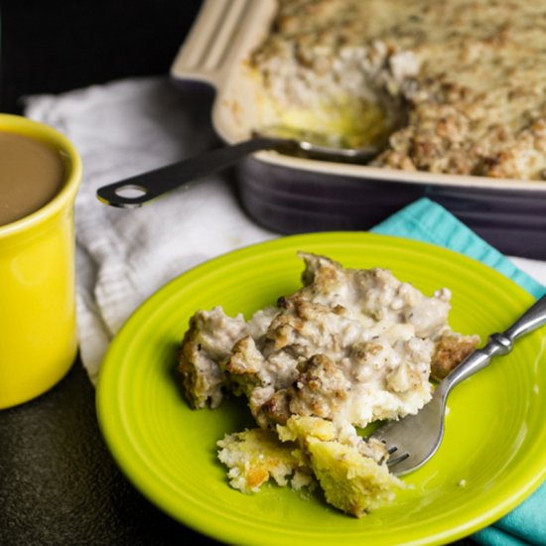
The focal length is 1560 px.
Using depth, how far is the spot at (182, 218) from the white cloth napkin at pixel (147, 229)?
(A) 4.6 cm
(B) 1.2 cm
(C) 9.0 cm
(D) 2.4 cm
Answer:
D
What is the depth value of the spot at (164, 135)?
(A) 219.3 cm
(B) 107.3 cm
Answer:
B
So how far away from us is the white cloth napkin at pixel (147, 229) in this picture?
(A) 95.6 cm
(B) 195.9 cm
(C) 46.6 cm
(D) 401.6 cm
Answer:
A
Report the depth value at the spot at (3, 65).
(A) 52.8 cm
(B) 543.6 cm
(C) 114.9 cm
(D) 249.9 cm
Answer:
C
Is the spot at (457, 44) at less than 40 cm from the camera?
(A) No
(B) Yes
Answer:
A
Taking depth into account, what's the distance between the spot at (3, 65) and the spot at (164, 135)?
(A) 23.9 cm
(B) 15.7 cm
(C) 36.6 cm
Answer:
B
